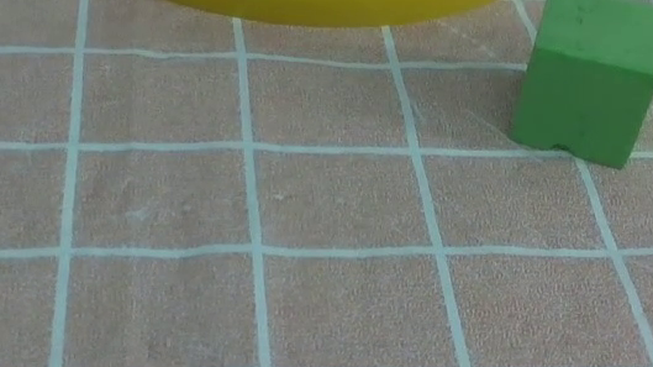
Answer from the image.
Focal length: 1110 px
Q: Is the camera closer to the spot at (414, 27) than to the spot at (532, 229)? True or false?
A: False.
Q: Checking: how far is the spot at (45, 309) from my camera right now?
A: 10.0 inches or so.
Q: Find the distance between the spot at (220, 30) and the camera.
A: Approximately 13.5 inches.
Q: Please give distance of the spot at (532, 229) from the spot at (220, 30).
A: Close to 4.5 inches.
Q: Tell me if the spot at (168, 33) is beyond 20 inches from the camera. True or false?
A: False.
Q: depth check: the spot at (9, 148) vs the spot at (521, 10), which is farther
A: The spot at (521, 10), I'd say.
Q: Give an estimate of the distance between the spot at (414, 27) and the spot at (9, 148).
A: My estimate is 5.3 inches.
